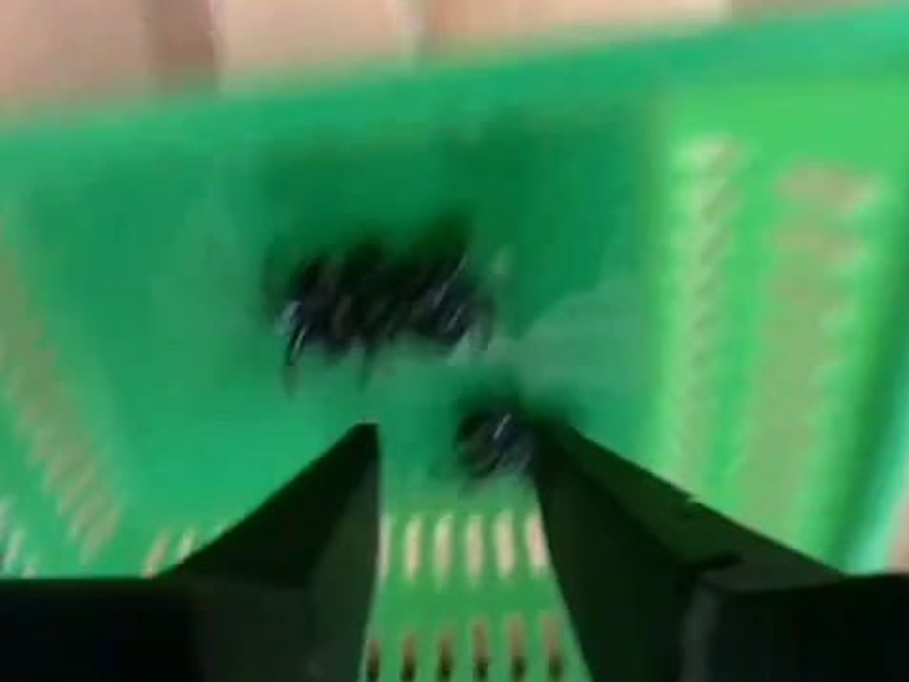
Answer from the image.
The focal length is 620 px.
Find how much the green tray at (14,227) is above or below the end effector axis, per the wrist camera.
3.4 cm up
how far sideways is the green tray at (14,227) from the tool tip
8.9 cm left
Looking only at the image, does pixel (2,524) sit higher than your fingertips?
No
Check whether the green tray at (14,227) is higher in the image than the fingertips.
Yes
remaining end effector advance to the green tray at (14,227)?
Approximately 2.6 cm
